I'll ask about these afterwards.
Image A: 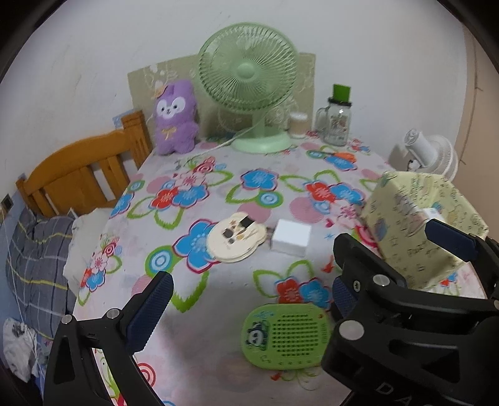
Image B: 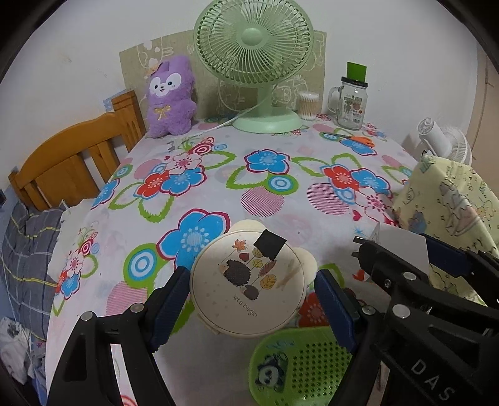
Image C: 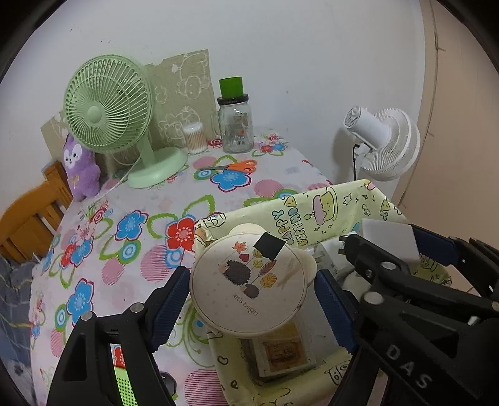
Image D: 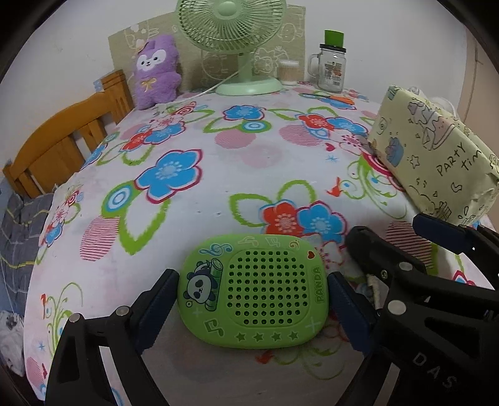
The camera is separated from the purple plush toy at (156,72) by 32.7cm.
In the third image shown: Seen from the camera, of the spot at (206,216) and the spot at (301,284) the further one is the spot at (206,216).
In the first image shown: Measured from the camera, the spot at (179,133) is 45.5cm away.
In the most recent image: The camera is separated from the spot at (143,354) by 8.5cm.
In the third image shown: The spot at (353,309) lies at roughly 6.8cm from the camera.
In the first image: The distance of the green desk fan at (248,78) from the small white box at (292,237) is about 30.6cm.
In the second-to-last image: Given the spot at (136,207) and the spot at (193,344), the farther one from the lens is the spot at (136,207).
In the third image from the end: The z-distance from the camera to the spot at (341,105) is 38.5cm.
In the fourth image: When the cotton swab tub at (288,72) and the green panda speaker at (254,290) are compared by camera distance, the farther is the cotton swab tub.
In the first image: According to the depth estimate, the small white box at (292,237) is 23.4cm from the camera.
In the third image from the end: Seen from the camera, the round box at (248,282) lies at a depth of 11.0cm.
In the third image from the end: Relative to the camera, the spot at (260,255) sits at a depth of 12.1cm.
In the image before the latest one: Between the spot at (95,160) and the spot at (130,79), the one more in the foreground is the spot at (130,79).
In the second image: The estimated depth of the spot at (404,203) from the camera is 18.0cm.
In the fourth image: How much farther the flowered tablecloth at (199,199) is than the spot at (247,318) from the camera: 7.2cm.
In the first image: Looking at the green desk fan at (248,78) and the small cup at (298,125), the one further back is the small cup.
